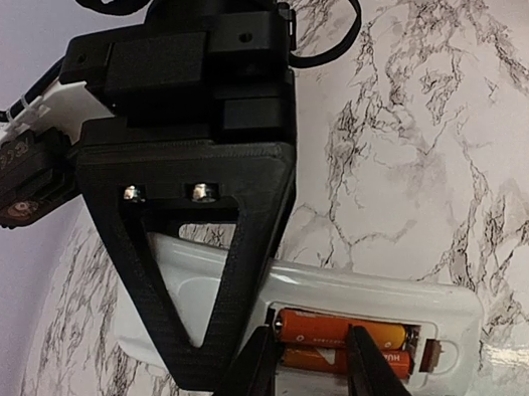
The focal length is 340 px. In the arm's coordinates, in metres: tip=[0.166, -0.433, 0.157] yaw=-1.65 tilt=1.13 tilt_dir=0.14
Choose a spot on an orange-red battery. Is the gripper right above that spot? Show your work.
Orange-red battery: pixel (297, 326)
Going straight down, the gripper lands at: (310, 341)
Gap right in the image ≈ -0.002 m
Gap up in the image ≈ 0.005 m
Image right, in the arm's axes = (cos(yaw), sin(yaw)) = (cos(-1.65), sin(-1.65)) = (-0.079, -0.997)
Image up, in the arm's axes = (-sin(yaw), cos(yaw)) = (0.997, -0.079)
Move = gap right × image right + gap up × image up = -0.002 × (-0.079, -0.997) + 0.005 × (0.997, -0.079) = (0.005, 0.002) m
Goal = tip + move = (0.166, -0.433) + (0.005, 0.002) = (0.171, -0.431) m
Distance to move = √(0.005² + 0.002²) = 0.005 m
Lined up (within 0.02 m)? 0.005 < 0.02, so yes
